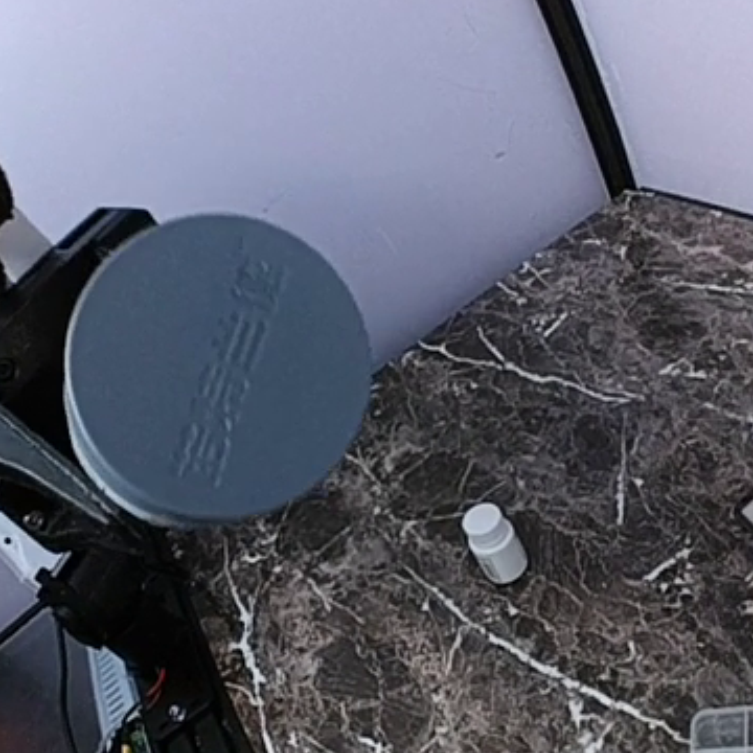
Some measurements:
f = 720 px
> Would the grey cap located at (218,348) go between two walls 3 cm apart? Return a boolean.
False
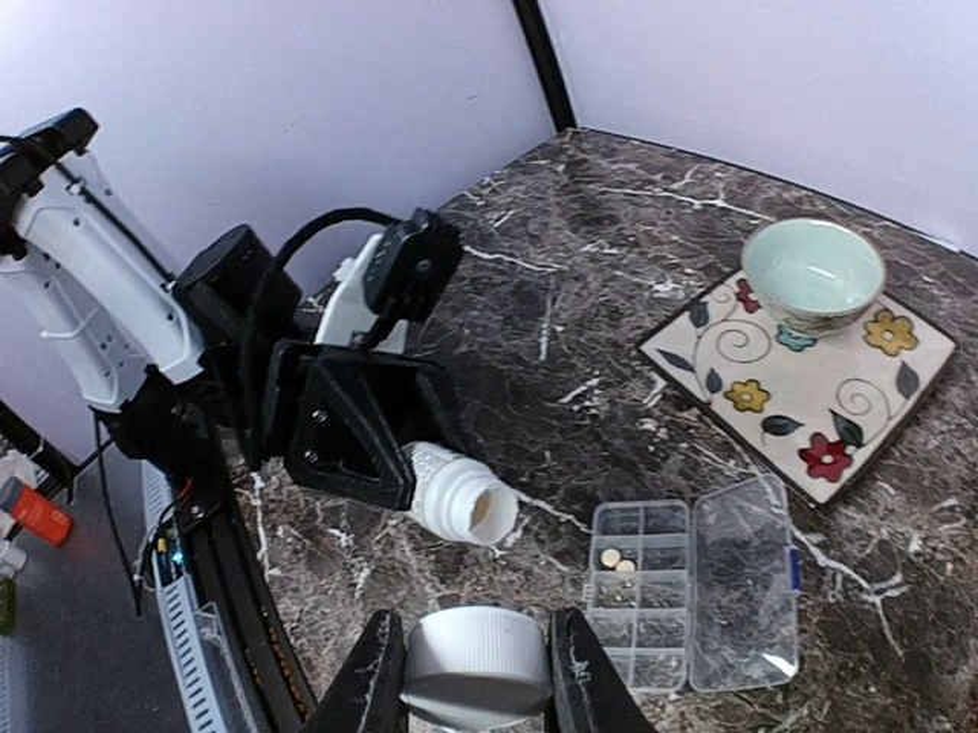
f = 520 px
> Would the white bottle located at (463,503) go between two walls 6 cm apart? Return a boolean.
True
